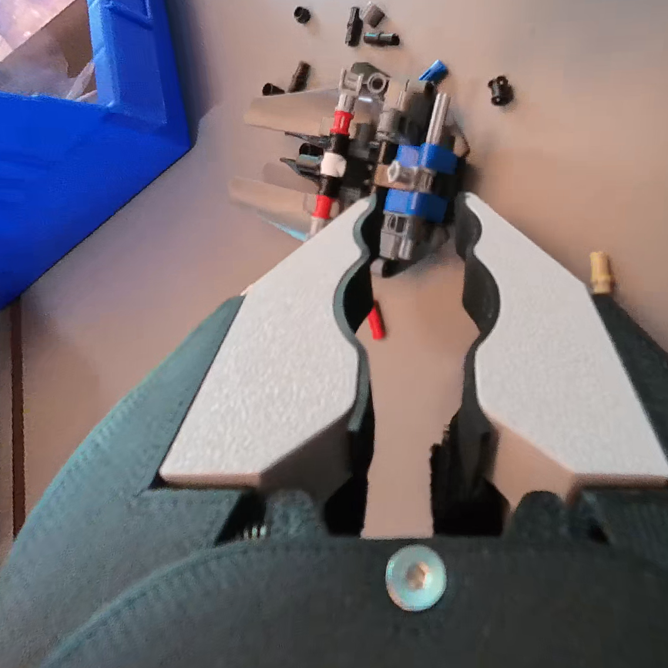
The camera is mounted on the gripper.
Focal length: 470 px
[request] The spot at pixel 294,247 is it farther from camera than the spot at pixel 418,490? (yes/no)
[reply] Yes.
[request] From the spot at pixel 417,355, how far is the spot at pixel 237,254? Roughly is fine. Use a full sentence.
[reply] Between the spot at pixel 417,355 and the spot at pixel 237,254, the distance is 11 centimetres.
[request] What's the depth of the spot at pixel 232,127 in this frame? Roughly is fine. Use a full sentence.
[reply] The image puts the spot at pixel 232,127 at a depth of 25 centimetres.
[request] Which is nearest the camera out of the spot at pixel 358,90 and the spot at pixel 123,16? Use a full sentence.
[reply] Of the spot at pixel 358,90 and the spot at pixel 123,16, the camera is closer to the spot at pixel 358,90.
[request] Along the viewing direction, how far away is the spot at pixel 237,254? Roughly is fine. Use a full sentence.
[reply] The camera sees the spot at pixel 237,254 at a depth of 24 centimetres.
[request] Find the distance between the spot at pixel 417,355 and the camera. Roughly is fine. Use a full sentence.
[reply] Relative to the camera, the spot at pixel 417,355 sits at a depth of 18 centimetres.
